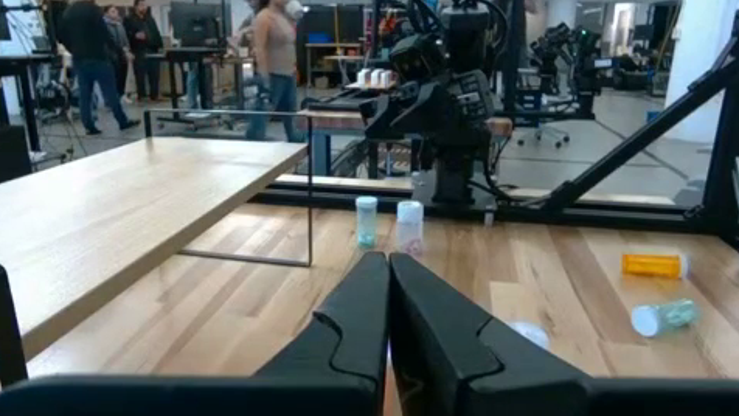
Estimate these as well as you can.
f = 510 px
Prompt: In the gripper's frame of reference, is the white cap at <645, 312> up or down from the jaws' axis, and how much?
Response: 20.4 centimetres down

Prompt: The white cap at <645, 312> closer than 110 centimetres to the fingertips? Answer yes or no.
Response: Yes

